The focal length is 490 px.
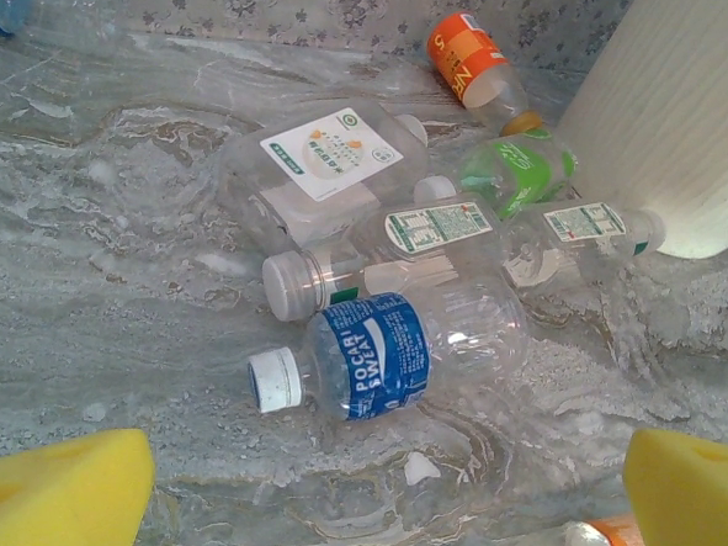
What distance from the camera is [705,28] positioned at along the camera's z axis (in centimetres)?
33.2

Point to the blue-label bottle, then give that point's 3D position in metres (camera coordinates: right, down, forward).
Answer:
(375, 354), at (0.006, 0.041, 0.245)

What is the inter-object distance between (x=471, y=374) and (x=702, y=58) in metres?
0.288

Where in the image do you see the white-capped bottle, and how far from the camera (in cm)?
(351, 269), 29.2 cm

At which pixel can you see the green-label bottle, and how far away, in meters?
(516, 171), 0.372 meters

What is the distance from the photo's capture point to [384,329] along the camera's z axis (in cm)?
25.3

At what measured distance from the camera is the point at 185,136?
1.241 ft

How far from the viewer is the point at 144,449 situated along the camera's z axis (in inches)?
3.70

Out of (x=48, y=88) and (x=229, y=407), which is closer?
(x=229, y=407)

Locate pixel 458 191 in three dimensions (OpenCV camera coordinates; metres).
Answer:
(0.072, -0.061, 0.363)

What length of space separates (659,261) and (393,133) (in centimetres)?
28.8

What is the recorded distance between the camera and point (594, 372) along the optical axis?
0.353m

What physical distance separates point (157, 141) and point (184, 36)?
14.4cm

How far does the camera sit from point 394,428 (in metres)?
0.290

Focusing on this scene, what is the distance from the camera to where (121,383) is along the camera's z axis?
265 millimetres

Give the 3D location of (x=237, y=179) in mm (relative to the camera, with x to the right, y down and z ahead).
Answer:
(-81, -60, 311)

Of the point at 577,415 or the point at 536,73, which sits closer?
the point at 577,415

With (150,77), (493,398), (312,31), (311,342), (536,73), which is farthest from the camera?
(536,73)

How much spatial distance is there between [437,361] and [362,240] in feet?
0.283

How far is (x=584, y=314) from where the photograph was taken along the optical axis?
38.3cm
